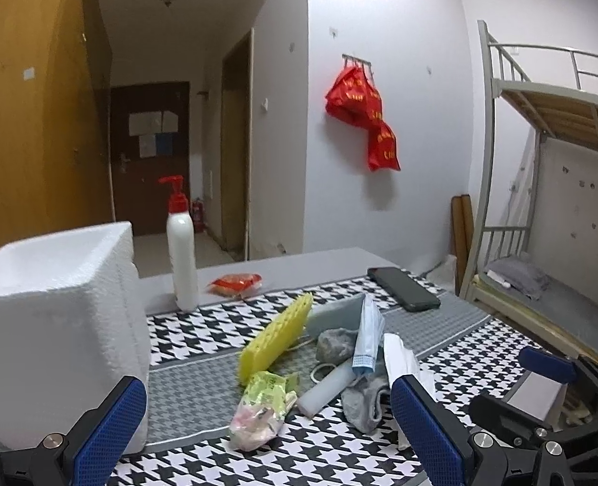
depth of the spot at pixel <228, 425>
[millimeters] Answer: ~222 millimeters
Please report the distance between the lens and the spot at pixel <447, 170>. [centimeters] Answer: ~200.5 centimeters
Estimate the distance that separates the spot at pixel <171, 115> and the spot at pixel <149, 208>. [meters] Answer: ~1.258 meters
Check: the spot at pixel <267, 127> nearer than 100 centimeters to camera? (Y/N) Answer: N
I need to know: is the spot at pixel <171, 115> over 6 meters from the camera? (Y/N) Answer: N
